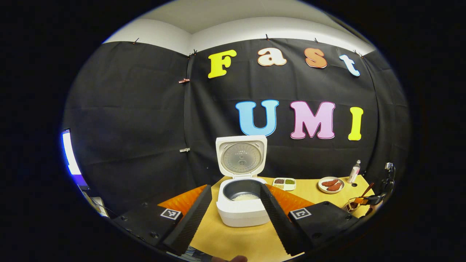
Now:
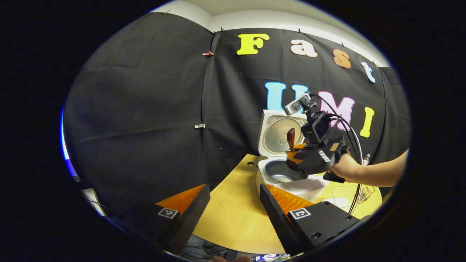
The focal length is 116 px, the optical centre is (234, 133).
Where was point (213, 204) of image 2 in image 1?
hidden
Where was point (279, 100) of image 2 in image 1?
[251, 120]
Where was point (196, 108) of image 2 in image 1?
[180, 135]
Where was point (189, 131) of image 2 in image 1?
[176, 155]
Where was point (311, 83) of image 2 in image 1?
[282, 95]
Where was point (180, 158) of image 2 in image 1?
[170, 178]
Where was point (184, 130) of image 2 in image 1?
[171, 154]
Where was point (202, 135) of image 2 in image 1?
[188, 157]
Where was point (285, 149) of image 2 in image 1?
[249, 169]
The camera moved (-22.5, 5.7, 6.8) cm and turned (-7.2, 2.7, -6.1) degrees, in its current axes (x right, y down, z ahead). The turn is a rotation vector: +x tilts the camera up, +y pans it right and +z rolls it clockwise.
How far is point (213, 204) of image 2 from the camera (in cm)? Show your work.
Same point in image 1: hidden, so can't triangulate
Depth ≈ 38.2 cm
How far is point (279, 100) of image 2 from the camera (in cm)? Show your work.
Same point in image 1: (251, 120)
Lens distortion: too large to triangulate
Depth ≈ 77.1 cm
